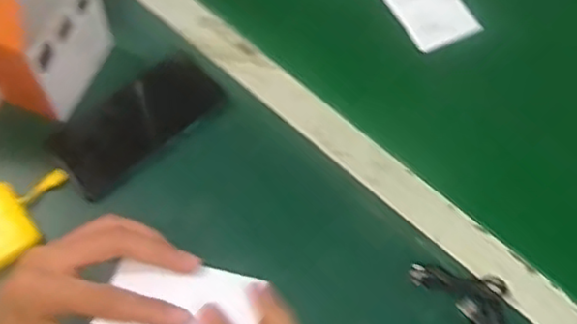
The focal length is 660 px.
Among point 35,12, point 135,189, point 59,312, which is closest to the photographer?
point 59,312

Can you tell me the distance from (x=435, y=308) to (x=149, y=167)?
10.46 inches

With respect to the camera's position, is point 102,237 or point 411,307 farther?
point 411,307

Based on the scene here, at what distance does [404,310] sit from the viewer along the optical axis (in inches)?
20.82

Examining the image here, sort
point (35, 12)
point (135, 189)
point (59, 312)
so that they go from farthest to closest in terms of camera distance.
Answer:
point (135, 189) > point (35, 12) > point (59, 312)

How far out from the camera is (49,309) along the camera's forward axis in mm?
376

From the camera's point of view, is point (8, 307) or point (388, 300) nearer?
point (8, 307)

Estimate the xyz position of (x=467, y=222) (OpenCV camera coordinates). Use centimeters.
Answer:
(15.1, 5.2, 56.3)

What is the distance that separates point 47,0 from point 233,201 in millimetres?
225

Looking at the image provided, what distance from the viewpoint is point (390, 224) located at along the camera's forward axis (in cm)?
55.0

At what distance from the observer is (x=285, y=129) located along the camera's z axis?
58.3 centimetres

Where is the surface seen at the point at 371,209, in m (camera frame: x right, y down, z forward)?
(0.070, 0.040, 0.559)

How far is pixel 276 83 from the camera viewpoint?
0.619 metres

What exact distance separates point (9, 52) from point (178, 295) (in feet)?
0.818

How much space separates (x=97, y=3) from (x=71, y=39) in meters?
0.039

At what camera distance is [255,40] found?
80.9 cm

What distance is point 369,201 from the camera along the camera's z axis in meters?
0.562

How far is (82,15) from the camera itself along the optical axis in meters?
0.548

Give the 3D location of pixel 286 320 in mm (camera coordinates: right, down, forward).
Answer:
(-2, 96, 396)

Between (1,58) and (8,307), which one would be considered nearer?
(8,307)

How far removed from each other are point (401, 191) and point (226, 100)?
6.90 inches

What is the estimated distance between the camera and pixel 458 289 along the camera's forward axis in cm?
53.4

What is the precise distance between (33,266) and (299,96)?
1.003 ft
